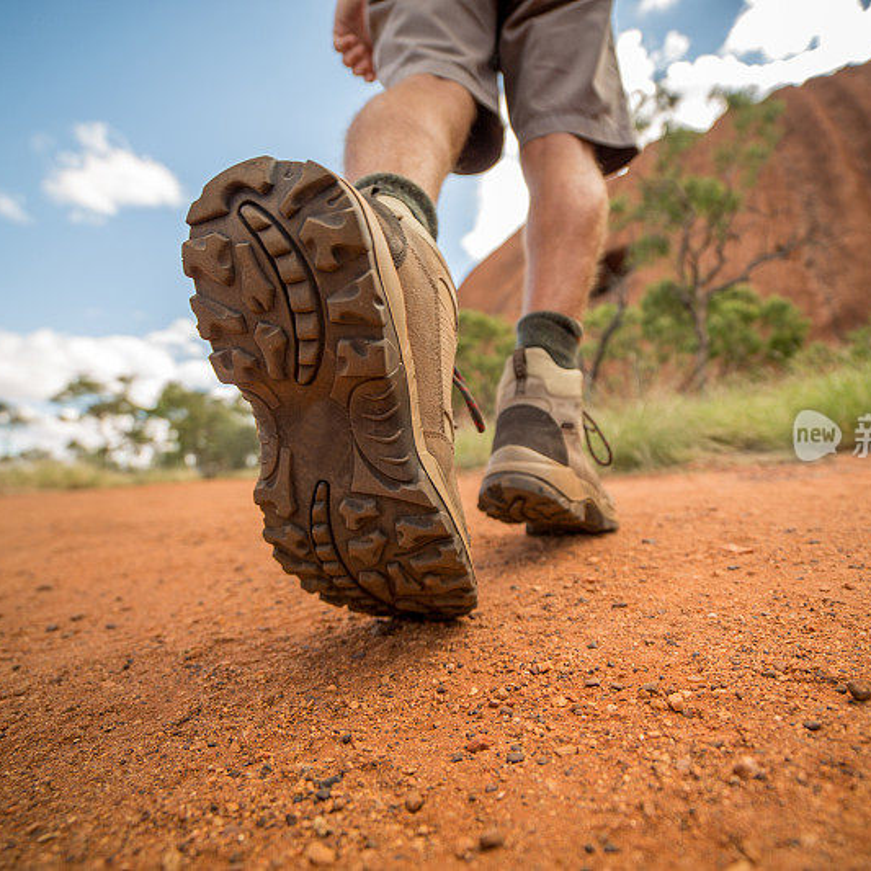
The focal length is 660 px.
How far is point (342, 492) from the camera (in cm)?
40.8
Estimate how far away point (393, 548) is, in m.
0.41
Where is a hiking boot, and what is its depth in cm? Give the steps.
Pixel: (337, 379)
Edges: (268, 157), (412, 611)
Size in pixels = √((412 - 268)² + (611 - 157)²) = 476 px
True size ≈ 29.0 cm
Distance from the camera = focal length · true size / size in pixels = 660 · 29.0 / 476 = 40.2 cm
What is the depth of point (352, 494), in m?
0.41
